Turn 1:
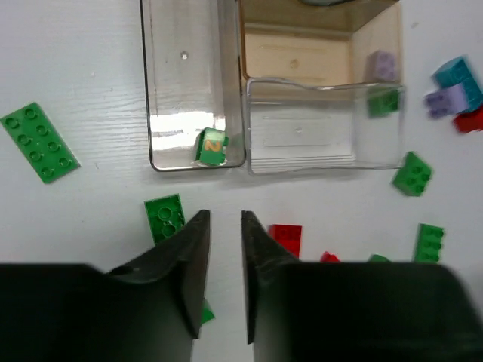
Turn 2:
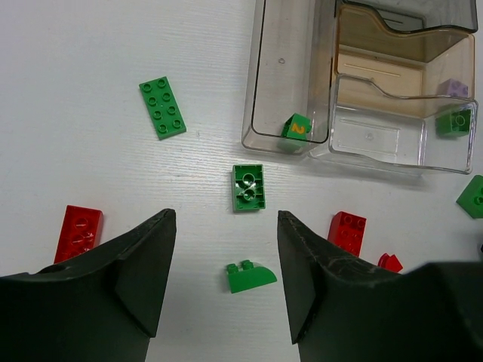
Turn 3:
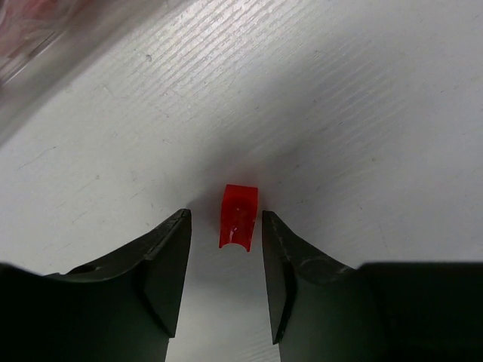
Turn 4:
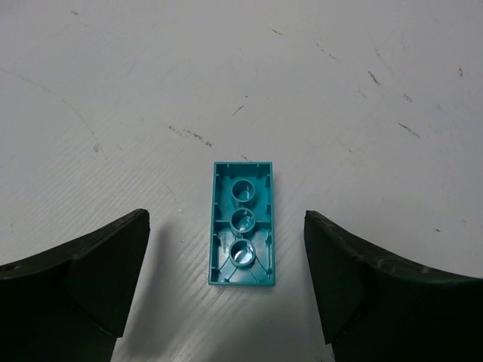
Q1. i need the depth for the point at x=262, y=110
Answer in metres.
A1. 0.199 metres.

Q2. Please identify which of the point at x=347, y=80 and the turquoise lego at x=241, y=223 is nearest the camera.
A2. The turquoise lego at x=241, y=223.

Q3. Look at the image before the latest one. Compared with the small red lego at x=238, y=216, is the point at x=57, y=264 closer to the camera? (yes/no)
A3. No.

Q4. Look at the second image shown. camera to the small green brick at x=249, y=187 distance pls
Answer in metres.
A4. 0.322 metres.

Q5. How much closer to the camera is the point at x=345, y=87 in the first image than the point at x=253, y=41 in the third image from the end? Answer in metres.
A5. 0.076 metres.

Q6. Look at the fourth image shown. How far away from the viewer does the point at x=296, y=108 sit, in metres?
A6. 0.199 metres.

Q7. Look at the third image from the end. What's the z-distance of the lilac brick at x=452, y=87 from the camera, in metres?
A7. 0.340 metres.

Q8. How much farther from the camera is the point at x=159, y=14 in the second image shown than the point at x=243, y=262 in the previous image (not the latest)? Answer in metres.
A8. 0.179 metres.

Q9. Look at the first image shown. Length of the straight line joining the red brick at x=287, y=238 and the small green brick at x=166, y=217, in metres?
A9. 0.190 metres.

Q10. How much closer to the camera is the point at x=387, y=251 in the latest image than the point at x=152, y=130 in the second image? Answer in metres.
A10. 0.234 metres.

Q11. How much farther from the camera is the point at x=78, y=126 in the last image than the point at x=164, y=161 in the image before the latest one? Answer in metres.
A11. 0.056 metres.

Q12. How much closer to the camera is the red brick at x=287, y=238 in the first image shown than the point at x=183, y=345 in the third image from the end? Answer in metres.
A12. 0.202 metres.

